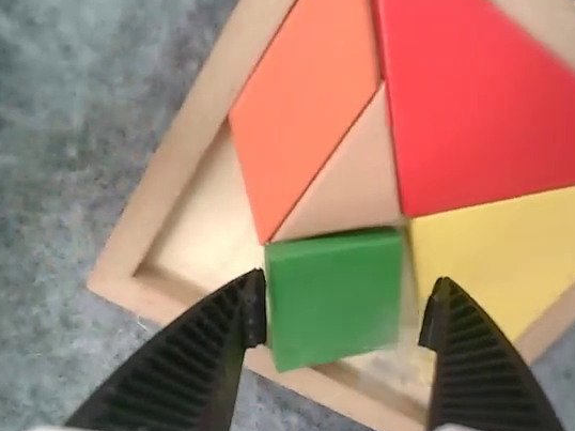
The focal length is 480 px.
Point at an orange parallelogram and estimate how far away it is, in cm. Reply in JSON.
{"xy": [310, 95], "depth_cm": 11.3}
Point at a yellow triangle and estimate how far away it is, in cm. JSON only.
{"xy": [524, 245], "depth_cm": 12.9}
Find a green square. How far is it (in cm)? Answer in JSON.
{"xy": [333, 313], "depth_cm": 13.1}
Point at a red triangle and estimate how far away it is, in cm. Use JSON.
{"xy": [492, 95], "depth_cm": 11.4}
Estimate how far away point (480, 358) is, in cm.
9.6
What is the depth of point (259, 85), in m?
0.114
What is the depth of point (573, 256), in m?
0.131
